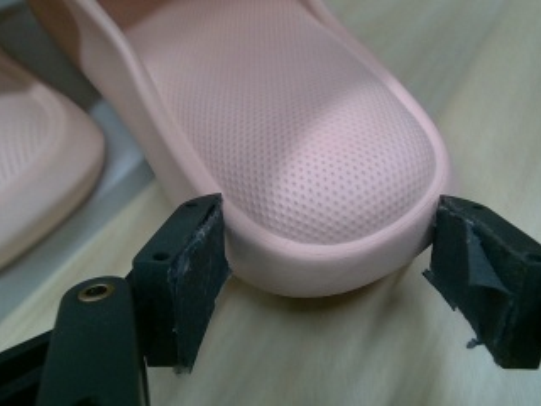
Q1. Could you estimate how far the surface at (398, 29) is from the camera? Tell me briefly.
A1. Estimated at 19.7 centimetres.

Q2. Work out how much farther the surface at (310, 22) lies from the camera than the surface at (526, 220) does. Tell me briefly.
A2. About 5.1 centimetres.

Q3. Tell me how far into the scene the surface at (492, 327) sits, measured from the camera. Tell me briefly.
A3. 7.0 centimetres, roughly.

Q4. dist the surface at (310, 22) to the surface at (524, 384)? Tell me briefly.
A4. It comes to 16.4 centimetres.

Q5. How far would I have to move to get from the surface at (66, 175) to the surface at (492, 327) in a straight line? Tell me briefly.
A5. About 13.4 centimetres, straight-line.

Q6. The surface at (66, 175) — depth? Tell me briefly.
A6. It's roughly 13.1 centimetres from the lens.

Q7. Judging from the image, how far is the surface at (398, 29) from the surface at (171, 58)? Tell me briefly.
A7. My estimate is 12.2 centimetres.

